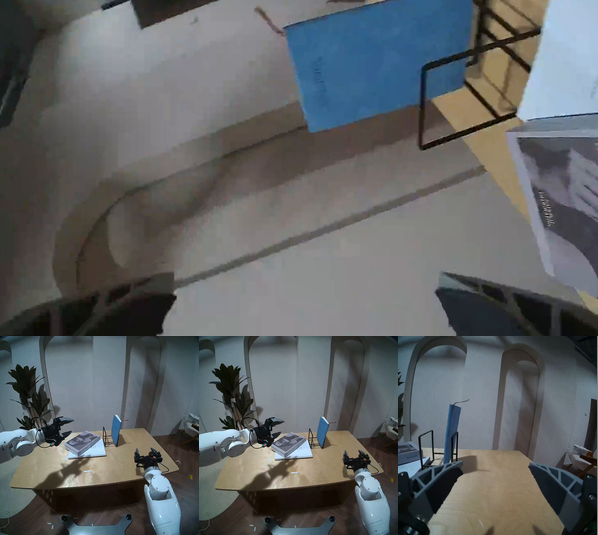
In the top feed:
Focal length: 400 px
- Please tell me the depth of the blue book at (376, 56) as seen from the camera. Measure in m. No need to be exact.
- approx. 0.45 m
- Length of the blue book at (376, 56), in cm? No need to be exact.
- approx. 22 cm
